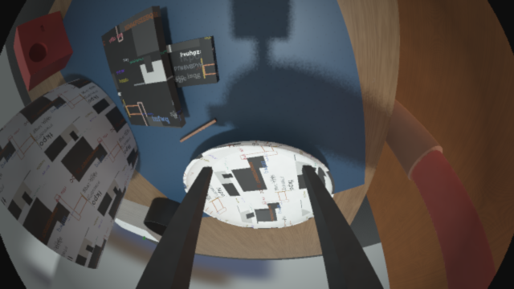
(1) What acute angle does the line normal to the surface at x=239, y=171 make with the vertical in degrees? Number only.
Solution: 0
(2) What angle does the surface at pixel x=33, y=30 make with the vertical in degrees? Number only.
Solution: 0
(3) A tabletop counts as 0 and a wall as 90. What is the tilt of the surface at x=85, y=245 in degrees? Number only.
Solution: 90
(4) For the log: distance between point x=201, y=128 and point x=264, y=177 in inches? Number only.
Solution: 4.6
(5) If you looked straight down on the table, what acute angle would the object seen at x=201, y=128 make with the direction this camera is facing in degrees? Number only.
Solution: 55
